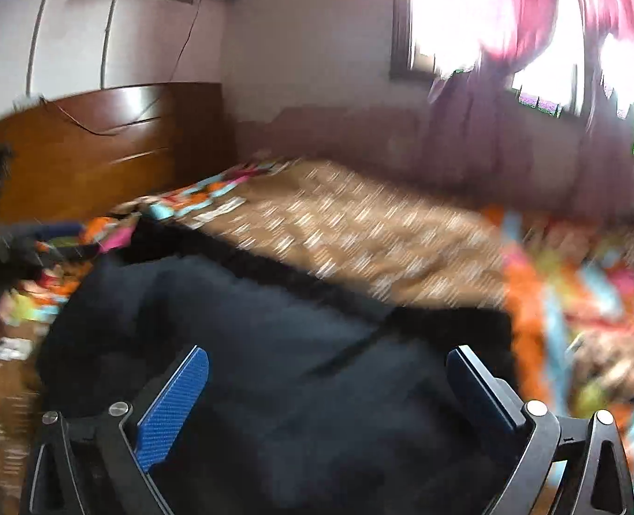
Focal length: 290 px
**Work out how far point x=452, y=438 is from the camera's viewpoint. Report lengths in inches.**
5.4 in

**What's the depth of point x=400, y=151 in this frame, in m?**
1.108 m

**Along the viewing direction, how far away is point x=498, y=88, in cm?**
79.1 cm

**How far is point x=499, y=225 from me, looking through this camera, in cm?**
78.3 cm

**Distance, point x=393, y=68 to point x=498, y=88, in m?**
0.435 m

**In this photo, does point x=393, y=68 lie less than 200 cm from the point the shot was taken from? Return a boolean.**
True

